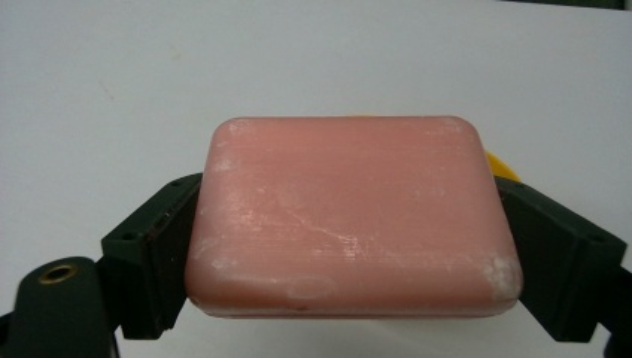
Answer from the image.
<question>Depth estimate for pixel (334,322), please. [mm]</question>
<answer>184 millimeters</answer>
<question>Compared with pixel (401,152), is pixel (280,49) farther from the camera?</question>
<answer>yep</answer>
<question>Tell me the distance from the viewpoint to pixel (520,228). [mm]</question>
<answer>79 millimeters</answer>
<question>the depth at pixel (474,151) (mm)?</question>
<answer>81 millimeters</answer>
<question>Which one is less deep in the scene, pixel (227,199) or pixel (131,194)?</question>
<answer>pixel (227,199)</answer>
